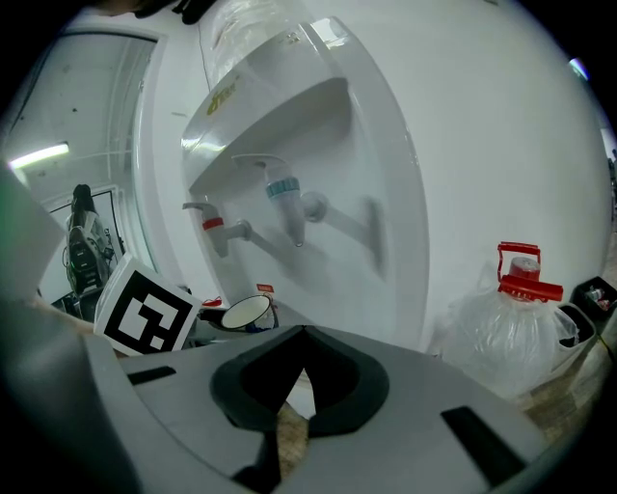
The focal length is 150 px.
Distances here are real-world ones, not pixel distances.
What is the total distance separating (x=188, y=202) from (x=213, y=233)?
11.1 centimetres

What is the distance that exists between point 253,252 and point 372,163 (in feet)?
0.577

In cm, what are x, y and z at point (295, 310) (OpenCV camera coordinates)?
(-1.8, 8.7, 19.9)

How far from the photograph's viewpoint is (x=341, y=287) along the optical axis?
0.152 meters

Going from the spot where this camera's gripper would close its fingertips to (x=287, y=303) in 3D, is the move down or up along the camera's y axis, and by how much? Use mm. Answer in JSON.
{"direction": "down", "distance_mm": 25}

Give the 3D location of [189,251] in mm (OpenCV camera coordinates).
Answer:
(-513, 8, 532)

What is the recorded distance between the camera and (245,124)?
0.338 ft

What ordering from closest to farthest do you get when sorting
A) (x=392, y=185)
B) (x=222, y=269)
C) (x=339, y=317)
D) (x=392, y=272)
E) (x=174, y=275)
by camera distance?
(x=392, y=185)
(x=392, y=272)
(x=339, y=317)
(x=222, y=269)
(x=174, y=275)

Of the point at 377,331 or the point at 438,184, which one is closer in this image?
the point at 438,184

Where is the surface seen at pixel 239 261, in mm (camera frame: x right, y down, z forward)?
(-108, 20, 219)

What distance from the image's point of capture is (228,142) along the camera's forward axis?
11.7 cm

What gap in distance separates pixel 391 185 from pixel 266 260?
0.535ft

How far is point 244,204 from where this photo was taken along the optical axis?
0.573ft

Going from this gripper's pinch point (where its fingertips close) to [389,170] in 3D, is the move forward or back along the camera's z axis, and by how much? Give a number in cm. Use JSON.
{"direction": "back", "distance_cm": 2.4}

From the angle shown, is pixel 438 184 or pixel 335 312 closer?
pixel 438 184

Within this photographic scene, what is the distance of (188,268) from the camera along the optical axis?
52.2cm

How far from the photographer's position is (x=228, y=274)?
0.735 feet

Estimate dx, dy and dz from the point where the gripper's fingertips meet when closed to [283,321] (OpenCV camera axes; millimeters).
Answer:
(-32, 65, 117)

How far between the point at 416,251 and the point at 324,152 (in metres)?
0.110

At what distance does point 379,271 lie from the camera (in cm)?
12.2

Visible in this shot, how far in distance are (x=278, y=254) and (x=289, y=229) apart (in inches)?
3.22

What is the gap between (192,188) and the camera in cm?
17.5

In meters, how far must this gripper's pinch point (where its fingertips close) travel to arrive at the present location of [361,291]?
0.071

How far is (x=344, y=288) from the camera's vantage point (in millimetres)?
150

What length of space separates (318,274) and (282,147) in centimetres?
13.9

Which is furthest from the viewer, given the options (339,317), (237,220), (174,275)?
(174,275)

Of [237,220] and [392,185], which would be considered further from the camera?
[237,220]
